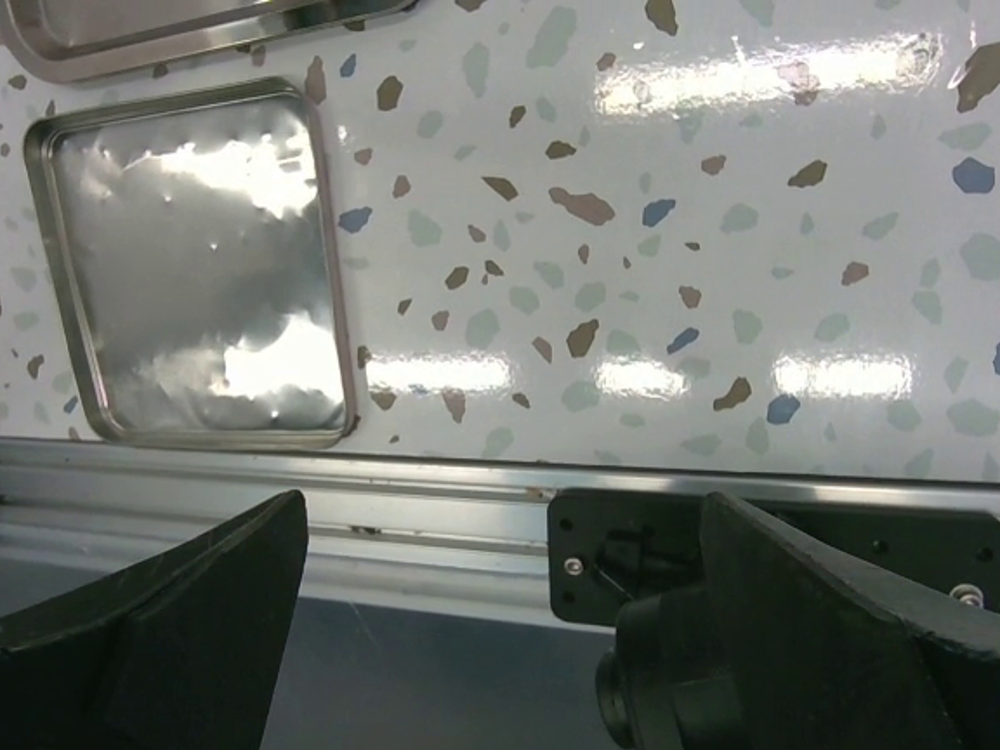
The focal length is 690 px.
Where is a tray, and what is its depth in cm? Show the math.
Position in the image: (184, 212)
Edge pixels: (163, 98), (223, 447)
Apparent size = √((223 − 163)² + (447 − 98)²) = 354 px
True size ≈ 19.1 cm
Depth = focal length × true size / apparent size = 690 × 19.1 / 354 = 37.2 cm
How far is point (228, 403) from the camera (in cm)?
39.3
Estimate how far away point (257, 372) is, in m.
0.382
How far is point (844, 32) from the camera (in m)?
0.261
